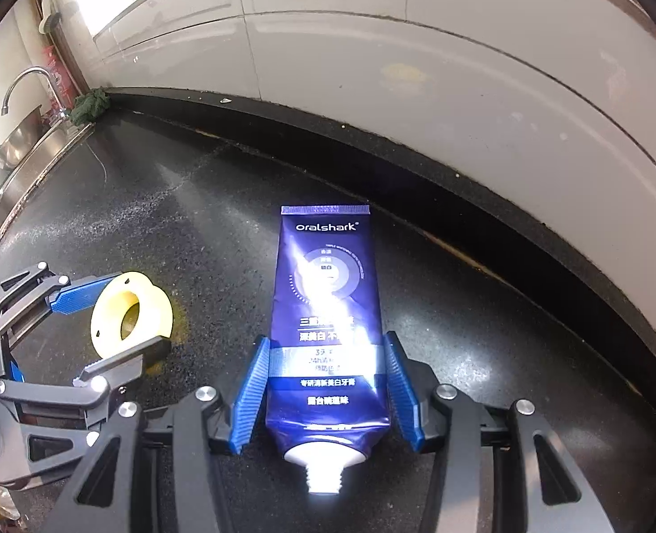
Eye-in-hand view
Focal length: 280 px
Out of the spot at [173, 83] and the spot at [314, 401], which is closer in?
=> The spot at [314, 401].
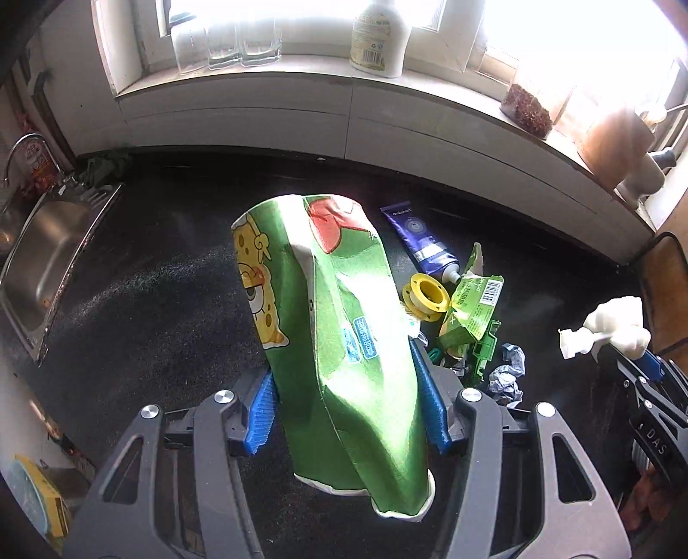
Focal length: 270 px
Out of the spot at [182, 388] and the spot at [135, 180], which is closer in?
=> The spot at [182, 388].
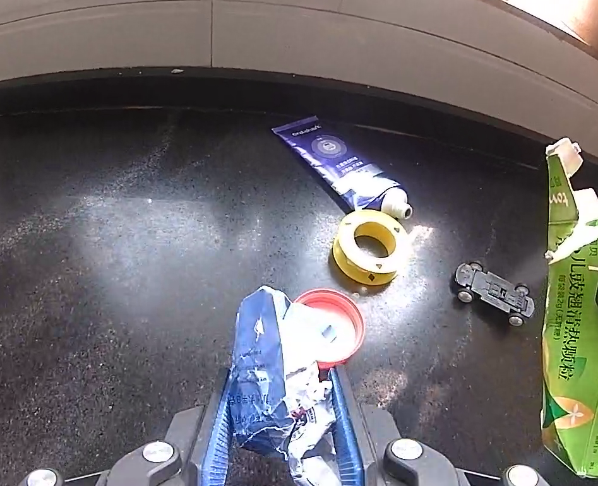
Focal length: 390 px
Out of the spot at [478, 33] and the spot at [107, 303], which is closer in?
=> The spot at [107, 303].
